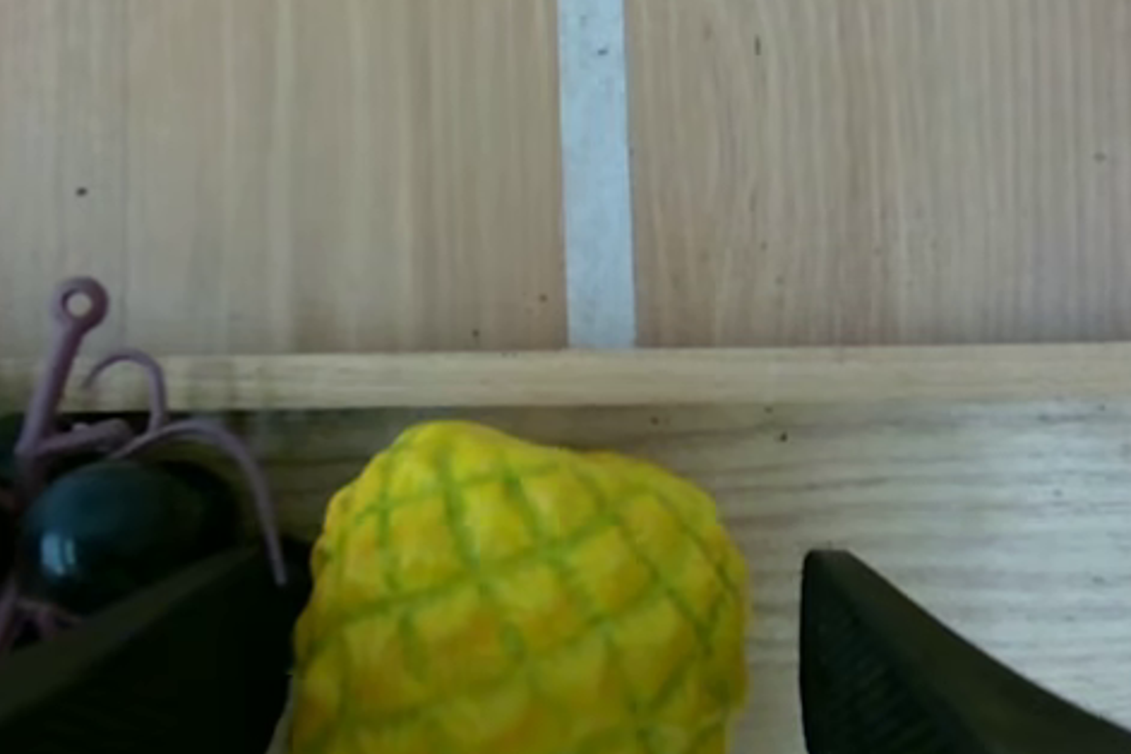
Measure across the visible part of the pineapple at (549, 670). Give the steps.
Physical span: about 5.3 cm
Edges: (297, 659), (746, 680)
Span in the image = sqrt((746 - 297)^2 + (680 - 659)^2) = 449 px
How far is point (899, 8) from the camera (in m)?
0.164
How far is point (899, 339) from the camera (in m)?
0.163
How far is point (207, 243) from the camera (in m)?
0.168
